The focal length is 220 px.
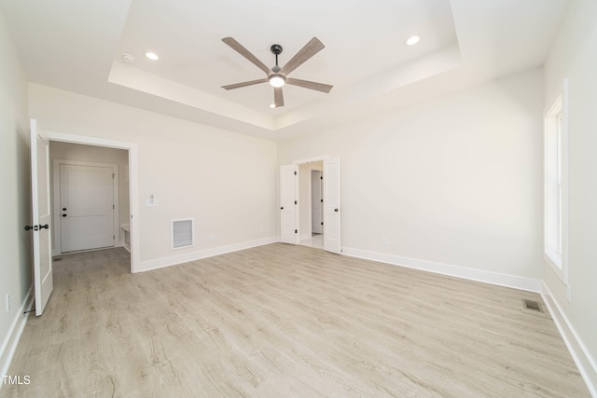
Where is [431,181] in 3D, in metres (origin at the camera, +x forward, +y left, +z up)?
(3.58, -2.13, 0.28)

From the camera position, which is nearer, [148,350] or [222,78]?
[148,350]

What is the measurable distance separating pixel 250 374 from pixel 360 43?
11.4 ft

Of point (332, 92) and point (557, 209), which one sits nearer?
point (557, 209)

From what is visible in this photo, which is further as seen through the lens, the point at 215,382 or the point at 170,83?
the point at 170,83

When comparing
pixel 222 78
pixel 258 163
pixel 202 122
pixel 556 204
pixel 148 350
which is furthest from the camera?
pixel 258 163

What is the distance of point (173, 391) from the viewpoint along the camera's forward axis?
143cm

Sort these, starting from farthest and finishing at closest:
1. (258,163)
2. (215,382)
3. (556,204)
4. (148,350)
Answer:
(258,163), (556,204), (148,350), (215,382)

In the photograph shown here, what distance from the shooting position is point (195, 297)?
277 centimetres

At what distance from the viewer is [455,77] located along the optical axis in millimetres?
2912

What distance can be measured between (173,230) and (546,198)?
216 inches

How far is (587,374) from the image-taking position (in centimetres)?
148

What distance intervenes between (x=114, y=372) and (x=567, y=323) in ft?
11.7

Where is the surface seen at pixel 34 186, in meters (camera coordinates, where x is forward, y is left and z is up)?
(2.29, 2.69, 0.12)

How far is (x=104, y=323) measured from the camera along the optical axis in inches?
86.2

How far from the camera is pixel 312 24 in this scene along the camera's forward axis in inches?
94.2

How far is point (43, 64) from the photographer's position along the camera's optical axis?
2559 mm

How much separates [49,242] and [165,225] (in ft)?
4.73

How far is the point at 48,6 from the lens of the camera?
1.80m

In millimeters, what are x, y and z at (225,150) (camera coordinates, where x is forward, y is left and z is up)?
(4973, 1628, 1078)

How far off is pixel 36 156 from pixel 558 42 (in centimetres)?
533

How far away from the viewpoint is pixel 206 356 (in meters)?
1.75

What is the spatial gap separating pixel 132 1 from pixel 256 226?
4.37 metres
